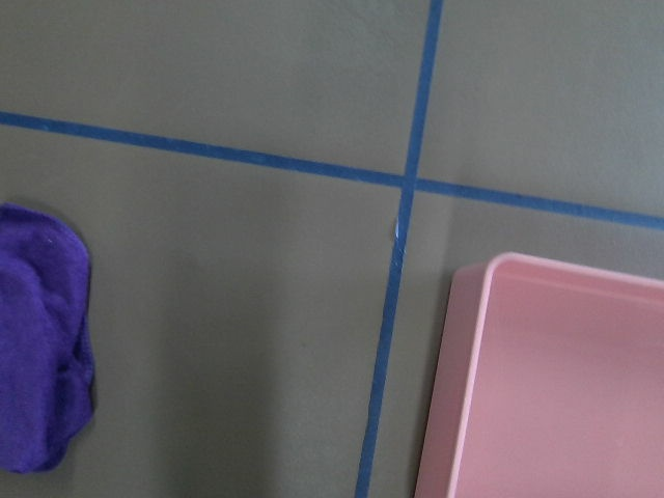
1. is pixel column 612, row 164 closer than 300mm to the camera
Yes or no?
no
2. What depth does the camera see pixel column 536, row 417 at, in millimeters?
380
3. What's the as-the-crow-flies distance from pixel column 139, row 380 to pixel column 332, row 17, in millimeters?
327
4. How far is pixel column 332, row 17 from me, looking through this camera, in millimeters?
384
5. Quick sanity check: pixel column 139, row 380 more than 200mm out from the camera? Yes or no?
yes
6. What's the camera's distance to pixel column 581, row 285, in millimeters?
374
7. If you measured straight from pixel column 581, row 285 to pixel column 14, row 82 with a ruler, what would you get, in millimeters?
475
